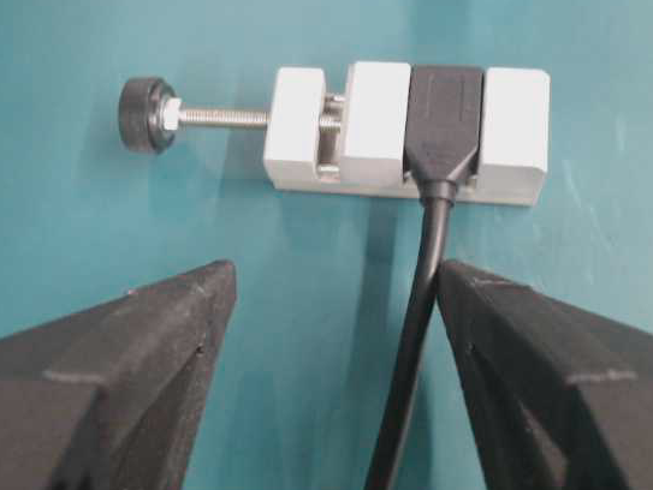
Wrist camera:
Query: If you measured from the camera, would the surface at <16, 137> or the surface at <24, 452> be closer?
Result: The surface at <24, 452>.
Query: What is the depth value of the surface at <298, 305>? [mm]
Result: 180 millimeters.
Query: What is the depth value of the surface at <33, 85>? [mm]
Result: 212 millimeters.
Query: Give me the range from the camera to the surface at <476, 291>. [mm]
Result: 134 millimeters.
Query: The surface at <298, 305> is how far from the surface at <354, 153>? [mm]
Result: 39 millimeters.
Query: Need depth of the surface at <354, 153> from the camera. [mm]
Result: 166 millimeters.
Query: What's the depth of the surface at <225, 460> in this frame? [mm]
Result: 168 millimeters.
